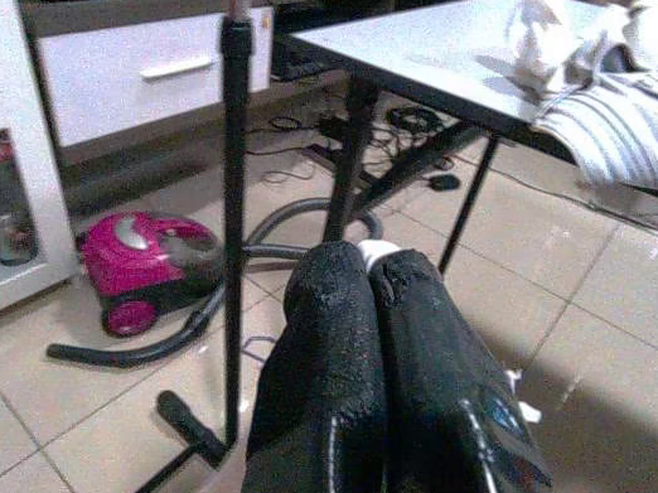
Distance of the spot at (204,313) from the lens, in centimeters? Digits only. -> 112.8
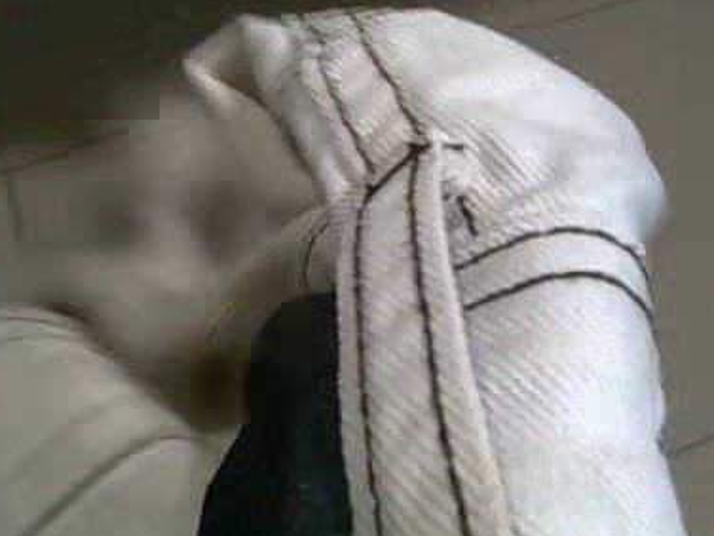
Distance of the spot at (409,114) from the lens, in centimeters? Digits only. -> 8.8
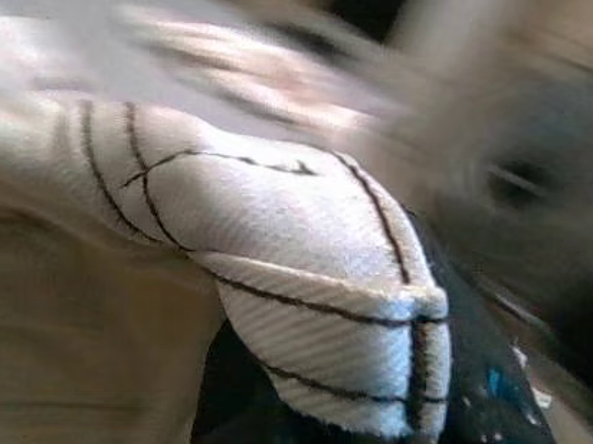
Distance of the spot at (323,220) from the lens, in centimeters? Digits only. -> 6.3
